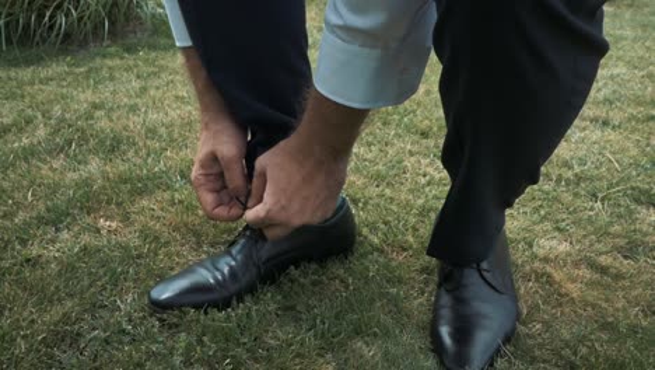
the black dress shoe located at 255,264 length estimate: 1.0 ft.
deeper of the shirt cuff located at 368,72 and the black dress shoe located at 255,264: The black dress shoe.
the shirt cuff located at 368,72 overall length: 0.4 ft.
